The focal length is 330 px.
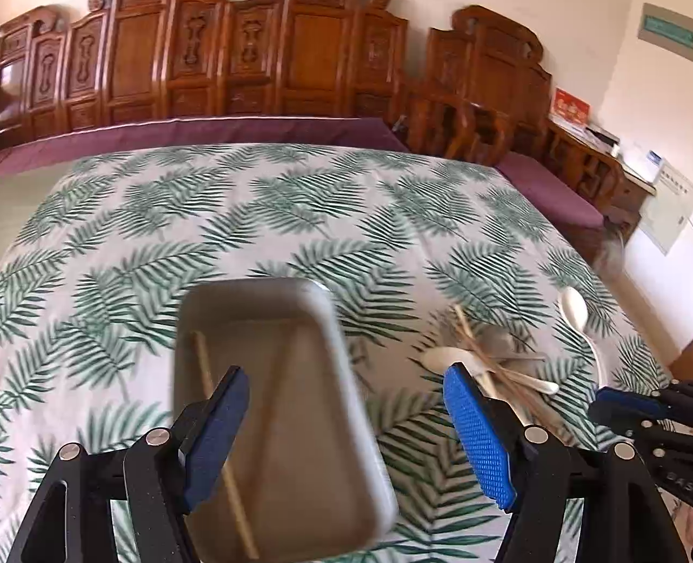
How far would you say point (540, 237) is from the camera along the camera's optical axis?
53.4 centimetres

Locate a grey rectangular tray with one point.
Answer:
[365, 457]

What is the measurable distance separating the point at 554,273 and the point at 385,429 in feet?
1.277

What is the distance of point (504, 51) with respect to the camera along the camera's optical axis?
111.7 cm

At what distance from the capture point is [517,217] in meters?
0.571

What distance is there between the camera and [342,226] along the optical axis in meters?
0.438

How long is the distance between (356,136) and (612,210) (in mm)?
1266

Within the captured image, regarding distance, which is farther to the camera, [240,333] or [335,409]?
[240,333]

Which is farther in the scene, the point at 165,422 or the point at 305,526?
the point at 165,422

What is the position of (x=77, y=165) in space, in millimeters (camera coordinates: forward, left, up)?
(478, 545, 237)

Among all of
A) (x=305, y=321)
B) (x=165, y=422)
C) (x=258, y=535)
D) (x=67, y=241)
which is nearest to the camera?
(x=258, y=535)

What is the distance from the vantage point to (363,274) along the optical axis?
1.217 ft

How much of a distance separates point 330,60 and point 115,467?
1334mm

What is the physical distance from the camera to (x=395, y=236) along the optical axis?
17.34 inches

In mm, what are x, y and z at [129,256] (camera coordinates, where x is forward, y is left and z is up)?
(330, 255, 29)

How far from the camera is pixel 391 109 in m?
1.200

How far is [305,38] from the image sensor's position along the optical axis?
39.18 inches

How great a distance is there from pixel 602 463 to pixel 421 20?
1.527 metres
